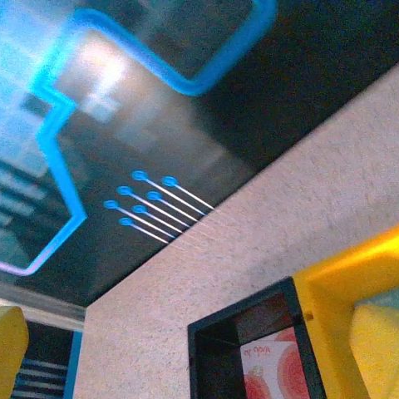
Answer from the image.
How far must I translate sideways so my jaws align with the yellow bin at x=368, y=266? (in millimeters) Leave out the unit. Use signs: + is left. -127
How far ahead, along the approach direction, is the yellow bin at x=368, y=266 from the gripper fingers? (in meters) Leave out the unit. 0.113
